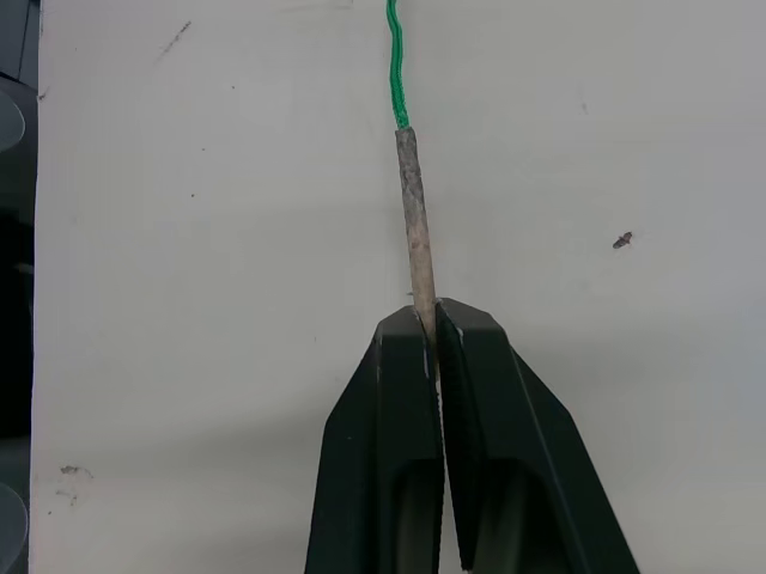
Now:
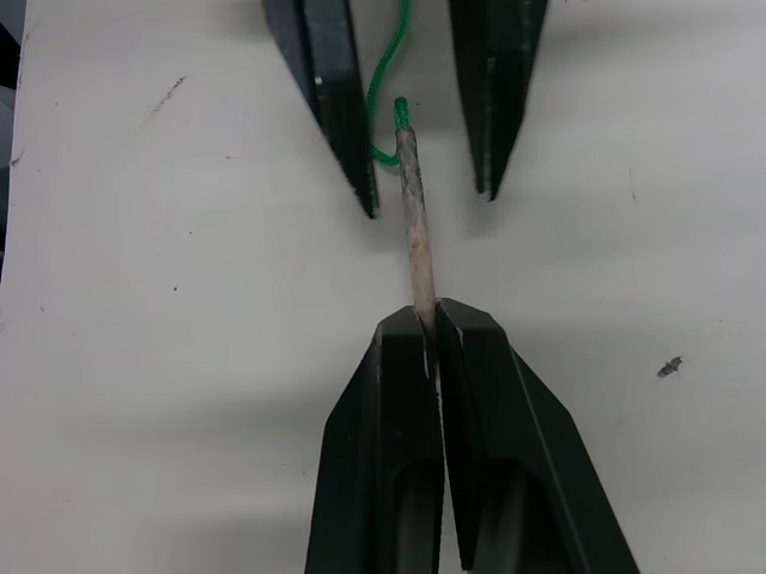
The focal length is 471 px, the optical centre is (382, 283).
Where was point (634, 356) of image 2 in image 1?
[592, 234]
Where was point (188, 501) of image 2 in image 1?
[211, 367]
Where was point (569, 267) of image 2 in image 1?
[532, 164]
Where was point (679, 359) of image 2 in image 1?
[630, 235]
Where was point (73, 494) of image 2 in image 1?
[109, 367]
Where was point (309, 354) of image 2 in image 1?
[312, 242]
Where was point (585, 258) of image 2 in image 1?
[546, 157]
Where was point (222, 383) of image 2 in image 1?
[236, 269]
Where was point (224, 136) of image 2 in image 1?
[228, 70]
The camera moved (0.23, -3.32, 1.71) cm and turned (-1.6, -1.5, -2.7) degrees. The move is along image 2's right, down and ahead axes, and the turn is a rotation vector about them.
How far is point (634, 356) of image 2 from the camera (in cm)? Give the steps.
In image 1: (592, 234)
Lens distortion: small
With the camera's turn undone = (592, 234) rotated by (1.6, 1.5, 2.7) degrees = (610, 230)
Shift in y = 230 - 356 = -126 px
Pixels from centre = 230 - 283 = -53 px
Depth = (focal length · move down - pixels from centre · move ahead) / shift = (471 · (-3.32) - (-53) · 1.71) / (-126) = (-1563.72 - (-90.63)) / (-126) = -1473.09 / (-126) = 11.7 cm
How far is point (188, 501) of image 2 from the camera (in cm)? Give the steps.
In image 1: (211, 367)
Lens distortion: small
With the camera's turn undone = (211, 367) rotated by (1.6, 1.5, 2.7) degrees = (222, 345)
Shift in y = 345 - 501 = -156 px
Pixels from centre = 345 - 283 = 62 px
Depth = (focal length · move down - pixels from centre · move ahead) / shift = (471 · (-3.32) - 62 · 1.71) / (-156) = (-1563.72 - 106.02) / (-156) = -1669.74 / (-156) = 10.7 cm
